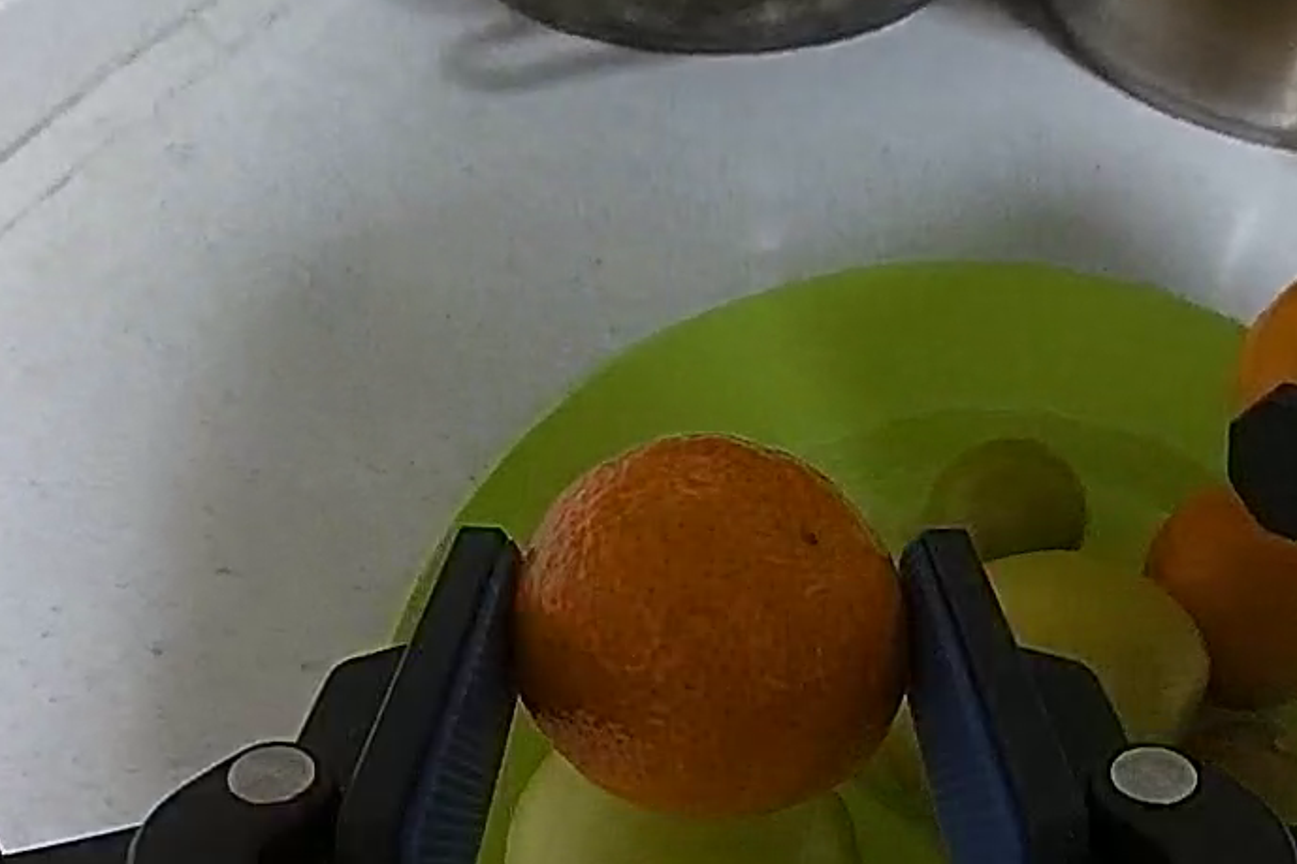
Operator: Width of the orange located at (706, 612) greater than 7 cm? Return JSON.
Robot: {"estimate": false}
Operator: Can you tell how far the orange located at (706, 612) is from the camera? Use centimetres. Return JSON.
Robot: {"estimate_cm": 9.9}
